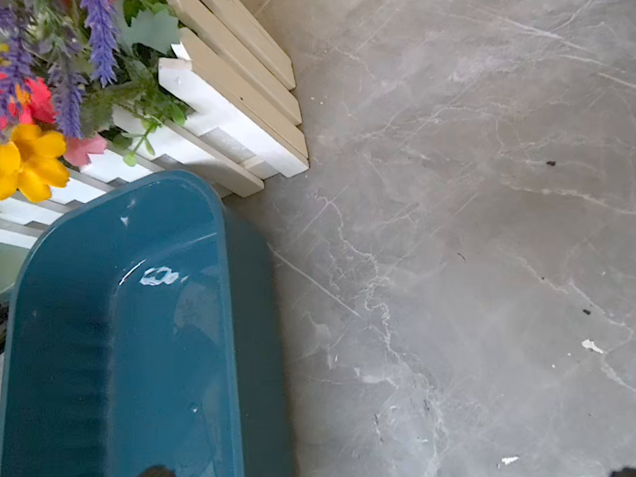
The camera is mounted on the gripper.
[request] Between point column 311, row 70 and point column 634, row 137, which is further from where the shot was taken?
[reply] point column 311, row 70
[request] Can you tell how far point column 610, row 279 is from the camera?
[reply] 0.218 metres
[request] Need depth of point column 353, row 176 from the camera.
[reply] 0.308 metres
[request] Taking depth into account, what's the distance between point column 311, row 70 and point column 610, row 279?
[reply] 0.245 metres
[request] Say the depth of point column 542, row 390.
[reply] 0.222 metres
[request] How far into the scene is point column 539, row 473, counting from the camera?
[reply] 0.215 metres
